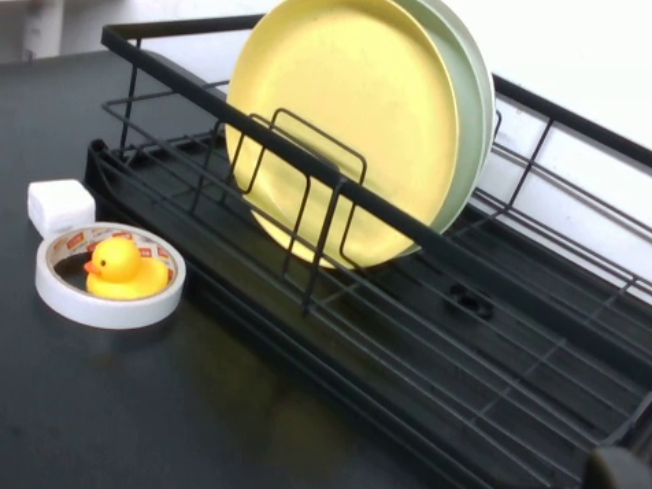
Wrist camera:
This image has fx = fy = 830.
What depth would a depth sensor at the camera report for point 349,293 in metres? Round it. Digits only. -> 0.56
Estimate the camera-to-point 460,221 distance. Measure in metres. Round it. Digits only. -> 0.73
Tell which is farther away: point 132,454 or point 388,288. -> point 388,288
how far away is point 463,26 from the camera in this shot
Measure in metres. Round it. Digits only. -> 0.55
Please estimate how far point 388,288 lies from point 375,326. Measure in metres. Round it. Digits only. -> 0.05
